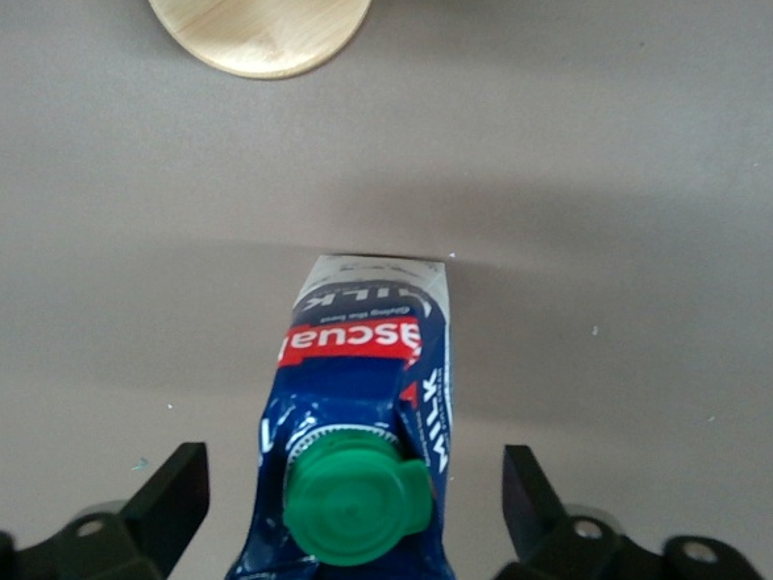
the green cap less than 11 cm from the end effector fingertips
Yes

